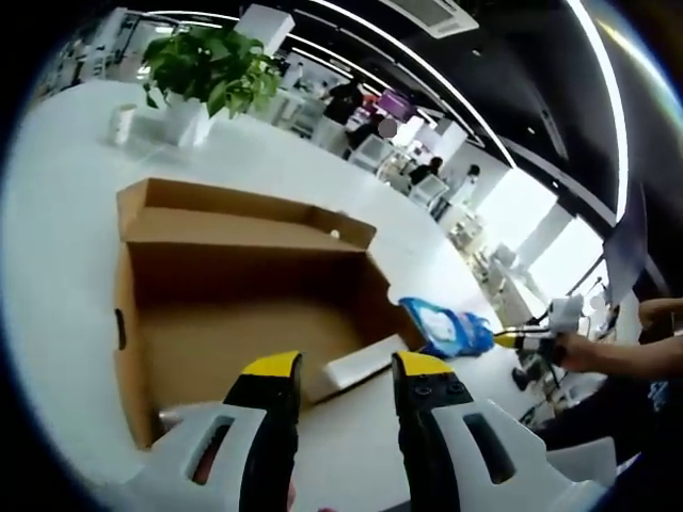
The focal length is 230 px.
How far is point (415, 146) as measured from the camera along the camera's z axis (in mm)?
3585

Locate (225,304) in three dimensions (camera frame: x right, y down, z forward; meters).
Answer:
(-0.142, 0.057, 0.228)

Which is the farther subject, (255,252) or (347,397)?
(347,397)

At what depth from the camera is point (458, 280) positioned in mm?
742

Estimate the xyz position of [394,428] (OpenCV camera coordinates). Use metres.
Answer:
(0.058, 0.222, 0.224)

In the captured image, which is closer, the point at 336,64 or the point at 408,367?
the point at 408,367

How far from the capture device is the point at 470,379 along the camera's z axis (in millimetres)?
373

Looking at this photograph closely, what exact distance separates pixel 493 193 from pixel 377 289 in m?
5.993

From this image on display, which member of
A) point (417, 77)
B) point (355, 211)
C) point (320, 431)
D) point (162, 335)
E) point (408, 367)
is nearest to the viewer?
point (408, 367)

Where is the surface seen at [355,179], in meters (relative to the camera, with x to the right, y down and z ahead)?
(0.026, -0.305, 0.879)

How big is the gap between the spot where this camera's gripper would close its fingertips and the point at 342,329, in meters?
0.186

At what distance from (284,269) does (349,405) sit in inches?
7.05

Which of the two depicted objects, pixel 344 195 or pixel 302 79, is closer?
pixel 344 195

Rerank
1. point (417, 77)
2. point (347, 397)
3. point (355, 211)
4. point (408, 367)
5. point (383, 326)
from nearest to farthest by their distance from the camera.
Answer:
point (408, 367)
point (347, 397)
point (383, 326)
point (355, 211)
point (417, 77)

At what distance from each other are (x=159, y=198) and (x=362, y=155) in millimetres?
2691

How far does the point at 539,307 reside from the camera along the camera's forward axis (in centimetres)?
215.4

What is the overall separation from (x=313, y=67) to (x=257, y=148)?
573.4cm

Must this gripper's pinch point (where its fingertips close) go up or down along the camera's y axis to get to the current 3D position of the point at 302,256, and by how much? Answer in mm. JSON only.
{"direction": "up", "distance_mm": 49}

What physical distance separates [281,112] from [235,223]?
3.190 m

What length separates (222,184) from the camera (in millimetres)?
379

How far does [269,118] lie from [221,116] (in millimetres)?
2412

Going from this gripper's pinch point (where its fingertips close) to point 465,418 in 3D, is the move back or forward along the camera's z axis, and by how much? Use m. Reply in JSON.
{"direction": "back", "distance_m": 0.071}

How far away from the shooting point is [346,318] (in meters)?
0.321

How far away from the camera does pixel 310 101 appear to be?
249.5 centimetres

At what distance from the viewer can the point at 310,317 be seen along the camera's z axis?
28.9 centimetres

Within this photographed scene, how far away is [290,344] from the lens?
0.801 ft

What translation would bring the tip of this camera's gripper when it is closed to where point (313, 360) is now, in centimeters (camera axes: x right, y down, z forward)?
(-4.0, 7.2, 11.9)
